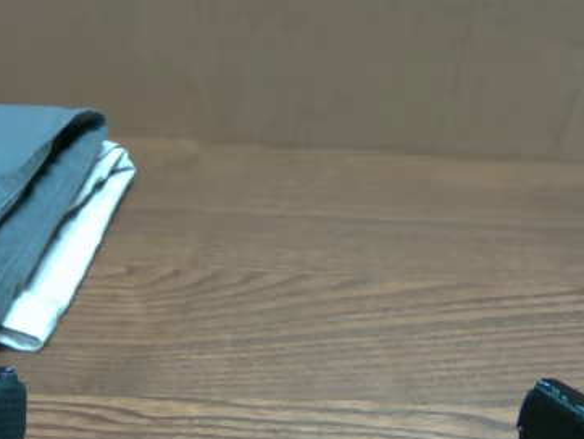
What lateral offset separates the white cloth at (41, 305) from the gripper's fingertips?
Answer:
Just about 15.1 cm left.
Along the direction of approach, how far does the white cloth lie ahead of the tips?
Answer:
20.2 cm more.
